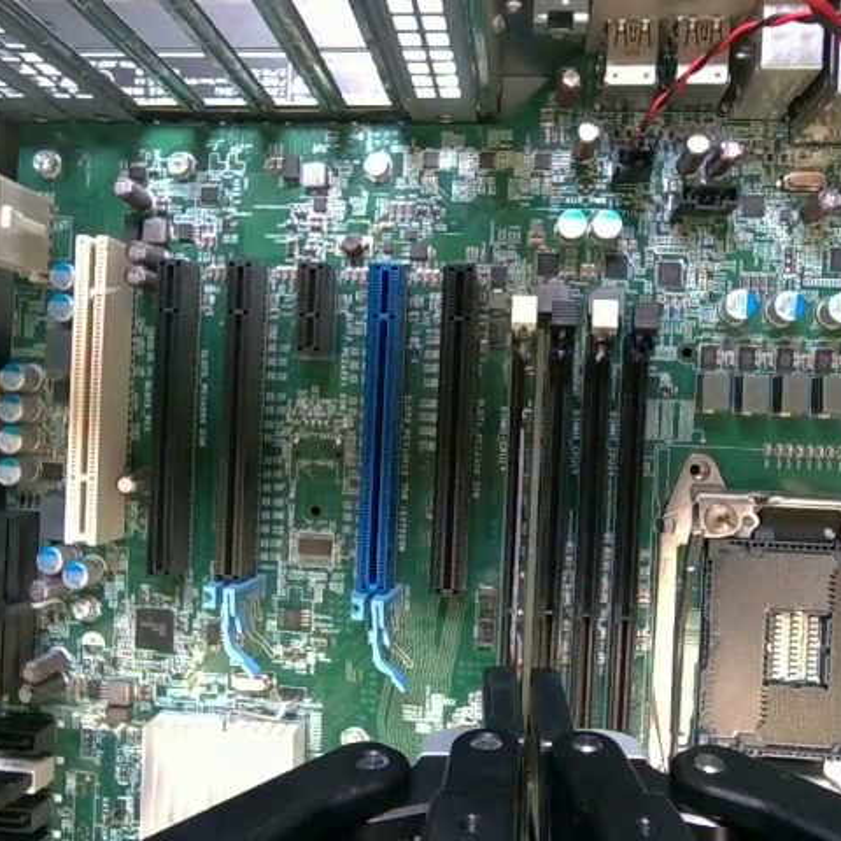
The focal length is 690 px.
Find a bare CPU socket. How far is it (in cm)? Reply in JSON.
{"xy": [799, 649], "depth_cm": 18.7}
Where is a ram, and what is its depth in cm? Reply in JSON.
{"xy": [519, 526], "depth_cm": 19.3}
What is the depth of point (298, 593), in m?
0.200
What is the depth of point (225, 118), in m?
0.200
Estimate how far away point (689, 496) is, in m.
0.190
